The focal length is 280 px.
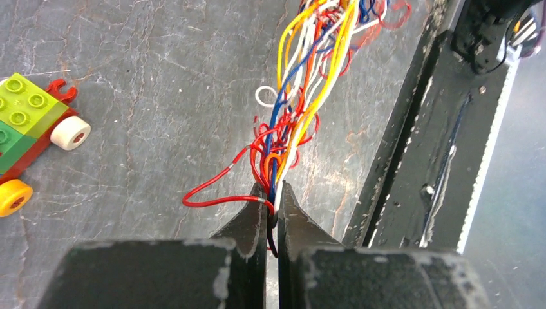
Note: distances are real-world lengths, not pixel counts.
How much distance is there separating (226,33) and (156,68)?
79 mm

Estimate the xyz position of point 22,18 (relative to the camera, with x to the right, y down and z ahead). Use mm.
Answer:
(-216, -116, 234)

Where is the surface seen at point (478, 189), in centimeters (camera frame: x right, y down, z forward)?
(26.1, 4.6, 35.7)

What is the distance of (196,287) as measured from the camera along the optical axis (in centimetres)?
3.0

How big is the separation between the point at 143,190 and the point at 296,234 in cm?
20.8

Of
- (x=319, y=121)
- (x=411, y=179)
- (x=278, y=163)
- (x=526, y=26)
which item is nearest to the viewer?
(x=278, y=163)

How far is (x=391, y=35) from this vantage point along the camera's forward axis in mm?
345

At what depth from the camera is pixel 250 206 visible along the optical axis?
4.37 inches

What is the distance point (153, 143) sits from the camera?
0.254 meters

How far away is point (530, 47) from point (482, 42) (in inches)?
4.16

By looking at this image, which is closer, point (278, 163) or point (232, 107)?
point (278, 163)

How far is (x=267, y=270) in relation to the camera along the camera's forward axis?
7.5cm

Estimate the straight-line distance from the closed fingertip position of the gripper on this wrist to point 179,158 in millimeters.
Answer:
143

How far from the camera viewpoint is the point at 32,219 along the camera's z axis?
0.223 metres

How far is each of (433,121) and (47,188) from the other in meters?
0.413

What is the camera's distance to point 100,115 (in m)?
0.244

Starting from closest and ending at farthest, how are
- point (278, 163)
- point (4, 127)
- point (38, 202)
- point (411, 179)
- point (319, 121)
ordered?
point (278, 163) < point (4, 127) < point (38, 202) < point (319, 121) < point (411, 179)

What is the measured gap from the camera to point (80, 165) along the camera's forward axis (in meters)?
0.236

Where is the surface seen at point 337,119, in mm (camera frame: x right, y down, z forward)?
(68, -40, 312)

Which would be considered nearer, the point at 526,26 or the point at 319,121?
the point at 319,121

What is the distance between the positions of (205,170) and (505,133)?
0.405m

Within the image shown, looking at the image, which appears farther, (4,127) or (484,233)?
(484,233)

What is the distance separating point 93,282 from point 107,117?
256 millimetres

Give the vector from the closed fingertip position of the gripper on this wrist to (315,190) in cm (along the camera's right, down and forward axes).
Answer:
(4.3, 1.8, 14.7)

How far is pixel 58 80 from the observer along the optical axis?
21.8 cm

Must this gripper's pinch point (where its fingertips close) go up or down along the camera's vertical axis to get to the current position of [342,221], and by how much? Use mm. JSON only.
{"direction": "down", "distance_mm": 53}

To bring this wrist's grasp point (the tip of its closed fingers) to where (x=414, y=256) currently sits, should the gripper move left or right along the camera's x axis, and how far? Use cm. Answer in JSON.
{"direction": "right", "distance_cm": 1.9}
